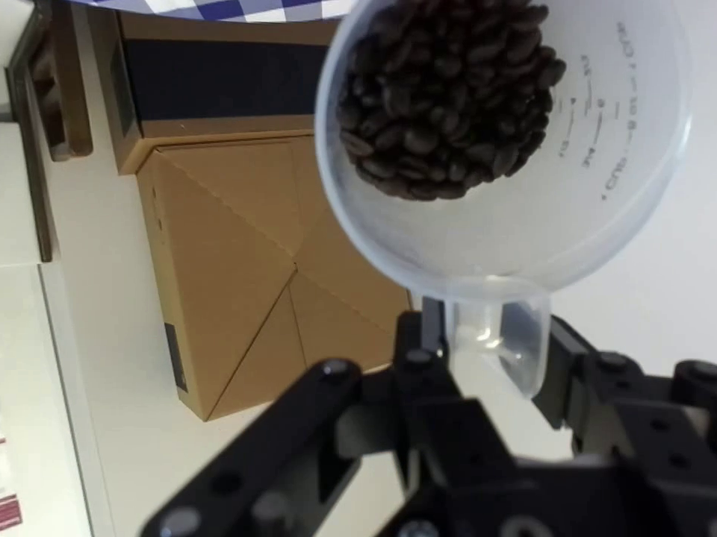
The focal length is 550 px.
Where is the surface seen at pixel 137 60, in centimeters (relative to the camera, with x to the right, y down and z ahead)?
(-39.9, -37.6, 100.2)

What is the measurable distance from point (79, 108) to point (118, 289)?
1.598 ft

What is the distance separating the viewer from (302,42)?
1149mm

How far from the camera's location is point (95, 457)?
1.305 m

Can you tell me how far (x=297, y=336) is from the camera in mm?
1244

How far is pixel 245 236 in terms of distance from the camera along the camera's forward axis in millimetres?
1181

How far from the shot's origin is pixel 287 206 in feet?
4.006

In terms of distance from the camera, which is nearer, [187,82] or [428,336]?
[428,336]

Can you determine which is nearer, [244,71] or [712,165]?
[712,165]

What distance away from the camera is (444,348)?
0.137m

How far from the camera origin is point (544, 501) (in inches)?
3.07

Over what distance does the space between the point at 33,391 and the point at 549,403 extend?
4.826 feet

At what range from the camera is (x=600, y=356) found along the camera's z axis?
126 mm

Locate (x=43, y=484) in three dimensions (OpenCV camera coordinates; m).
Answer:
(-0.770, 0.531, 1.368)

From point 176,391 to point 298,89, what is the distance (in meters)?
0.781

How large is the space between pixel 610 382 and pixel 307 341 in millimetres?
1159

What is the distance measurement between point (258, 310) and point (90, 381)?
0.440 meters

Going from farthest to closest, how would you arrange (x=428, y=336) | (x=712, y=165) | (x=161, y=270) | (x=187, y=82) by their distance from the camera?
(x=161, y=270) → (x=187, y=82) → (x=712, y=165) → (x=428, y=336)

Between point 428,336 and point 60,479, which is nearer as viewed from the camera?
point 428,336

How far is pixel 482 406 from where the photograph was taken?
0.101m

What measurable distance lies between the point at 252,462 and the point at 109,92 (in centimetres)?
121.5

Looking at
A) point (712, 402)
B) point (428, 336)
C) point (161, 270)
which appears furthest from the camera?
point (161, 270)

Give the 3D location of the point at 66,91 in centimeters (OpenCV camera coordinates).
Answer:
(-47.5, -28.9, 90.7)
